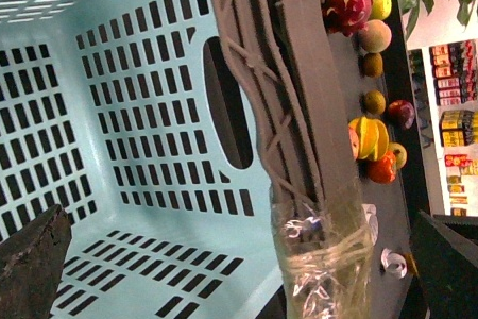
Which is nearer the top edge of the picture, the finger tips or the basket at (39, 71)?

The basket at (39, 71).

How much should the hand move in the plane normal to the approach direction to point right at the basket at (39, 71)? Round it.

15 cm to the left / 7 cm down.

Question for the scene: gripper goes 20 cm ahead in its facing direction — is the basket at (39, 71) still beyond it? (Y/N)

Y.

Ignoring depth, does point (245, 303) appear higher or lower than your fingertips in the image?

Lower.

